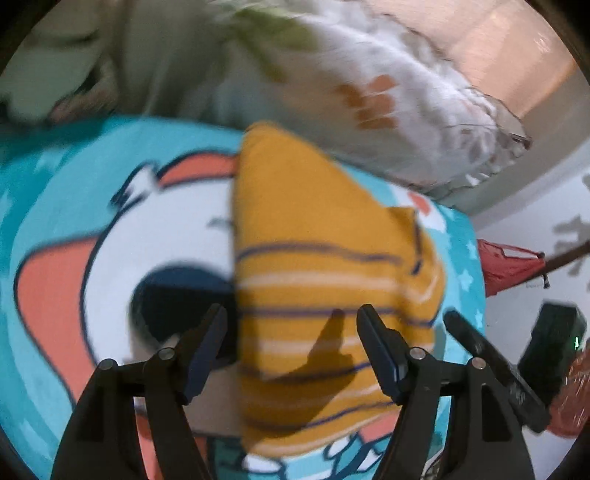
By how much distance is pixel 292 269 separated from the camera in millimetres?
146

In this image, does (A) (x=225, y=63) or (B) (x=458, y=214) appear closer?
(A) (x=225, y=63)

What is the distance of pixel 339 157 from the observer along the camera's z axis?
0.29 metres

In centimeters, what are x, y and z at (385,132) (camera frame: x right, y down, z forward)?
(11.4, -13.7, 23.5)

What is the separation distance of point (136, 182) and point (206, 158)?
0.256ft

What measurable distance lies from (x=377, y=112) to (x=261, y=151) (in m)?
0.14

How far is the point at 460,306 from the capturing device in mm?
309

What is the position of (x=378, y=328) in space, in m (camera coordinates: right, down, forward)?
(0.036, 0.035, 0.086)

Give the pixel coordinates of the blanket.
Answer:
[66,206]

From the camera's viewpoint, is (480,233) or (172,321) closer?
(172,321)

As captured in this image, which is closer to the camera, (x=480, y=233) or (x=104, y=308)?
(x=104, y=308)

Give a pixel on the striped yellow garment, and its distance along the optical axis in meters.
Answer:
(317, 295), 0.143 meters

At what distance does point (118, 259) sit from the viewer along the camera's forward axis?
0.14 meters

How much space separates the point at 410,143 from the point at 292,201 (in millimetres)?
198

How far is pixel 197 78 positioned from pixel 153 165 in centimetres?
13.0

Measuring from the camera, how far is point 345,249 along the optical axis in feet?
0.54

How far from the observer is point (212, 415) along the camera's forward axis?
5.20 inches

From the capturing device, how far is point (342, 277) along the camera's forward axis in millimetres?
154

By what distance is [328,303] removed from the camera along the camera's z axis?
0.14 metres
